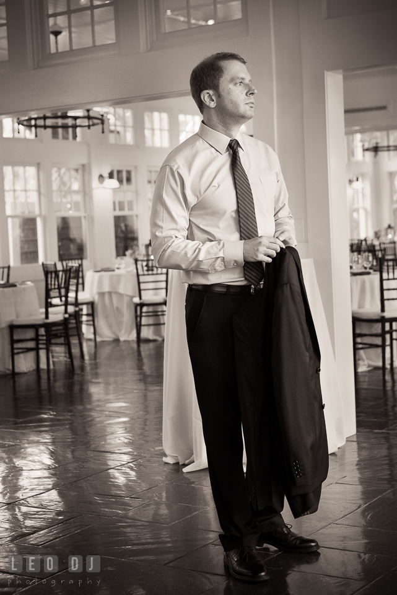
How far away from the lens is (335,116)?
4504mm

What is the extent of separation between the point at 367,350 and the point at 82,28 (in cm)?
391

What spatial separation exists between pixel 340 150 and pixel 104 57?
68.5 inches

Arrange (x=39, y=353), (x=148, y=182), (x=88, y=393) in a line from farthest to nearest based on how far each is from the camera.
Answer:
1. (x=148, y=182)
2. (x=39, y=353)
3. (x=88, y=393)

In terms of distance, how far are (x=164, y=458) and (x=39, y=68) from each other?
298 cm

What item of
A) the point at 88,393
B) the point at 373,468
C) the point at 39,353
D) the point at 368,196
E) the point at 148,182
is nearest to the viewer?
the point at 373,468

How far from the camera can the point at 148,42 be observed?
4.82 meters

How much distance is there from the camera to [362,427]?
469cm

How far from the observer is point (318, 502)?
98.7 inches

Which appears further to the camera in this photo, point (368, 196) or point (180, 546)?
point (368, 196)

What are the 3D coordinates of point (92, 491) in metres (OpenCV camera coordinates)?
(-0.52, 0.96, 3.59)

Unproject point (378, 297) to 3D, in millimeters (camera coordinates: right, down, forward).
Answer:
(1760, -3, 7078)

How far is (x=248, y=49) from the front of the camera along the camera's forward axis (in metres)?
4.49

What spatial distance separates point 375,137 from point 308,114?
1400cm

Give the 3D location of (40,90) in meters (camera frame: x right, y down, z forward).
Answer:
(-1.15, -1.51, 5.27)

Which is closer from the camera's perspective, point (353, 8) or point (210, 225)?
point (210, 225)

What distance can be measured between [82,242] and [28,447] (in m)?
8.39

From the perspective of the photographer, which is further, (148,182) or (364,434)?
(148,182)

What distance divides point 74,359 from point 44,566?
18.3ft

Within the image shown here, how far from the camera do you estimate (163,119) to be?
45.8 ft

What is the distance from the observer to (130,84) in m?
4.89

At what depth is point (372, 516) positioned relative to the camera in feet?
10.1

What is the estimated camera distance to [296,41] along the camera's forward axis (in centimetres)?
441
